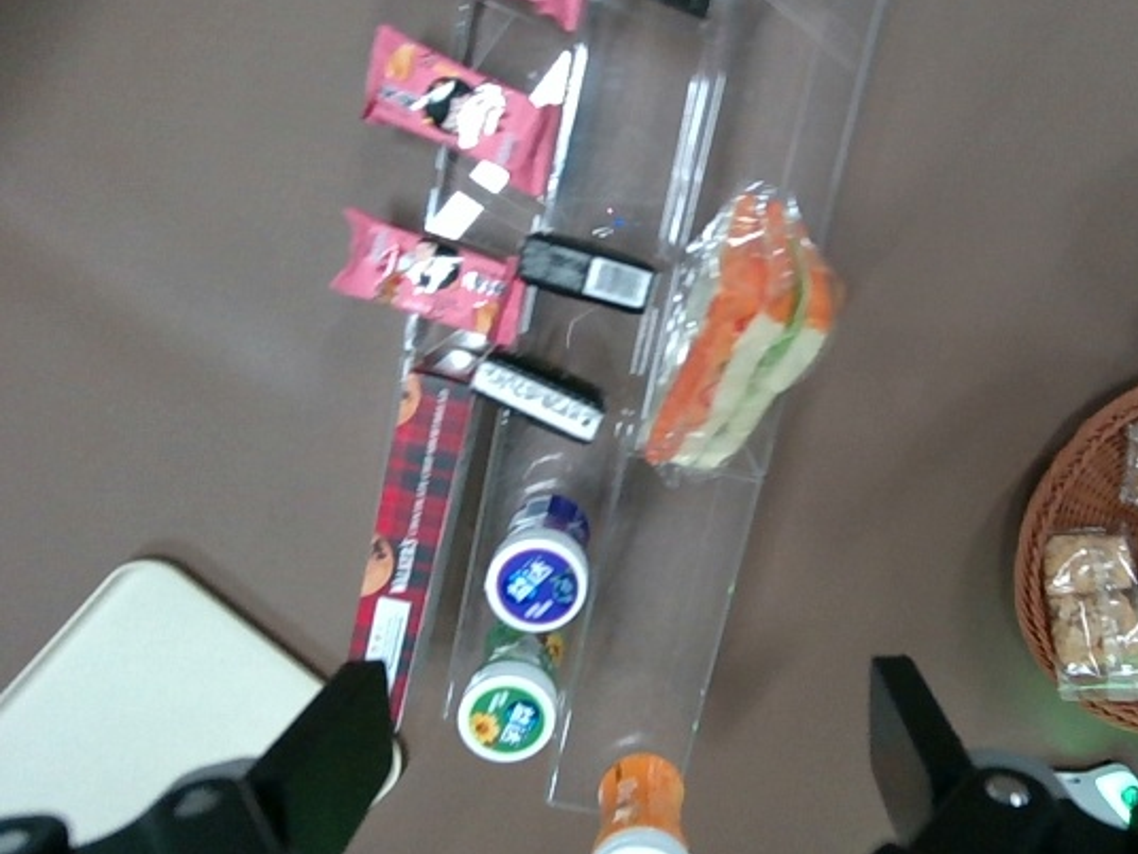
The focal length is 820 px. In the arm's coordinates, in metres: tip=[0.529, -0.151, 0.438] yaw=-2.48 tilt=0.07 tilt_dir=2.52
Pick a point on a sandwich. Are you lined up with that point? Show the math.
Sandwich: pixel (739, 328)
Going straight down, the gripper lands at: (661, 389)
Error right in the image: about 0.037 m
Error up in the image: about 0.037 m
Image right, in the arm's axes = (cos(yaw), sin(yaw)) = (cos(-2.48), sin(-2.48)) = (-0.789, -0.614)
Image up, in the arm's axes = (-sin(yaw), cos(yaw)) = (0.614, -0.789)
Move = error right * image right + error up * image up = 0.037 * (-0.789, -0.614) + 0.037 * (0.614, -0.789) = (-0.006, -0.052) m
New position = tip + move = (0.529, -0.151) + (-0.006, -0.052) = (0.523, -0.203) m
Length of the move = sqrt((-0.006)^2 + (-0.052)^2) = 0.052 m
Lined up (within 0.02 m)? 0.052 >= 0.02, so no
